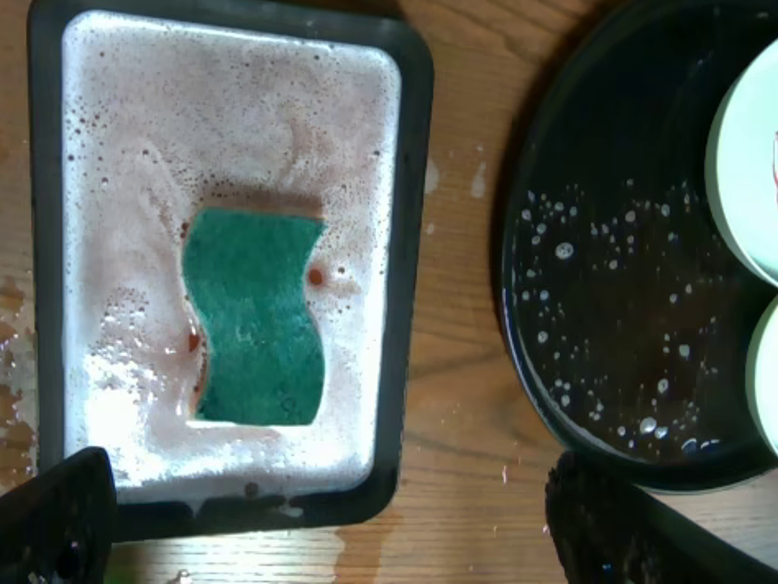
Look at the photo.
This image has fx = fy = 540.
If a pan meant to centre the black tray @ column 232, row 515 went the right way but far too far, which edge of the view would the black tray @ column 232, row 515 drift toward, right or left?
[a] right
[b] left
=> [a] right
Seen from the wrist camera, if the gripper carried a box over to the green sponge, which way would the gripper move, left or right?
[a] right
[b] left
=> [b] left
